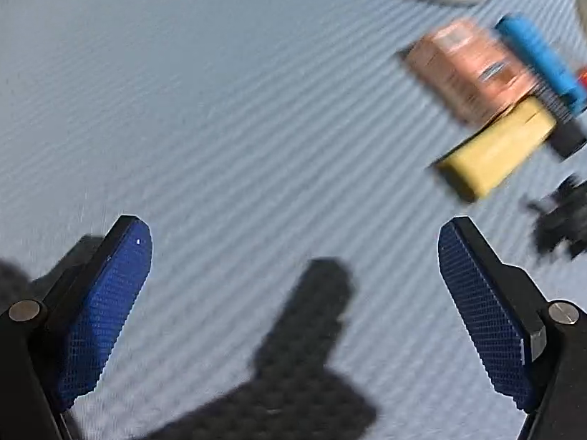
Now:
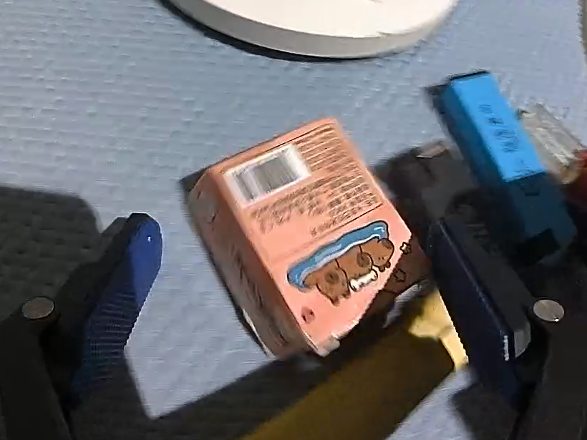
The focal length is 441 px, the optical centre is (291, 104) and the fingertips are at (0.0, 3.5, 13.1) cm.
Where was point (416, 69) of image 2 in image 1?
[483, 15]
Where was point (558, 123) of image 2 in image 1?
[568, 52]
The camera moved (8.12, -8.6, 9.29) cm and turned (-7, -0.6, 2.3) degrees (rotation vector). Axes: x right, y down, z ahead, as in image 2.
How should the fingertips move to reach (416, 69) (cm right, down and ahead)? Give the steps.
Match in image 1: (483, 15)
Lens distortion: too large to triangulate
Depth ≈ 17.6 cm
Right of the camera ≈ 5.2 cm
Down from the camera ≈ -1.4 cm
Offset = (right, down, depth) - fingertips = (5.2, -1.4, 17.6) - (0.0, 3.5, 13.1) = (5.2, -4.9, 4.5) cm
Between the fingers? no
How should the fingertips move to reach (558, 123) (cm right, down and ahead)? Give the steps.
Match in image 1: (568, 52)
Lens distortion: too large to triangulate
Depth ≈ 17.5 cm
Right of the camera ≈ 12.3 cm
Down from the camera ≈ 0.9 cm
Offset = (right, down, depth) - fingertips = (12.3, 0.9, 17.5) - (0.0, 3.5, 13.1) = (12.3, -2.6, 4.4) cm
Between the fingers? no
